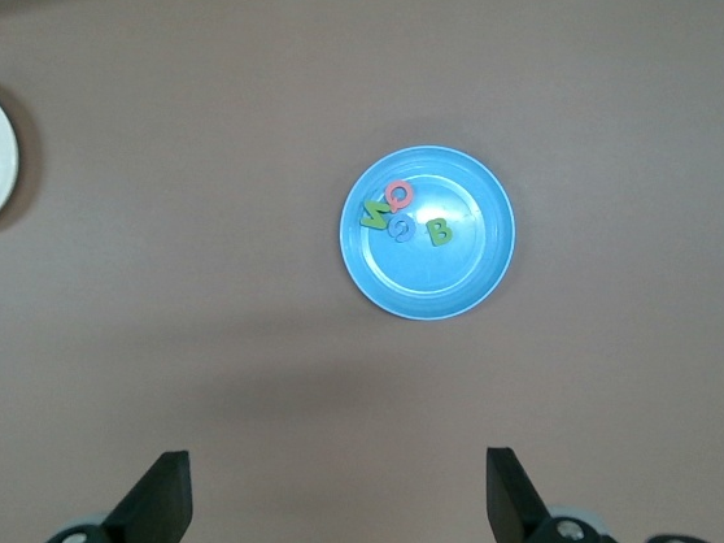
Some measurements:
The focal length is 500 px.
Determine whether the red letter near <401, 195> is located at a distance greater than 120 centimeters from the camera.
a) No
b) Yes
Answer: a) No
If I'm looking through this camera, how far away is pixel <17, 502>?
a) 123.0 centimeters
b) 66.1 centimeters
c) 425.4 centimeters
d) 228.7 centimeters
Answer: b) 66.1 centimeters
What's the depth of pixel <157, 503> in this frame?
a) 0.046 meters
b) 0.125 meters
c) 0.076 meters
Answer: b) 0.125 meters
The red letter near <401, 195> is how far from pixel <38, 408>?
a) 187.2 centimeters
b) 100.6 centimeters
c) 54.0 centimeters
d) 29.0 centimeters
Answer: c) 54.0 centimeters
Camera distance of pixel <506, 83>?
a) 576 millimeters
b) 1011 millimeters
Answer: a) 576 millimeters
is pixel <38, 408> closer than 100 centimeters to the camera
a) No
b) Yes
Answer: b) Yes
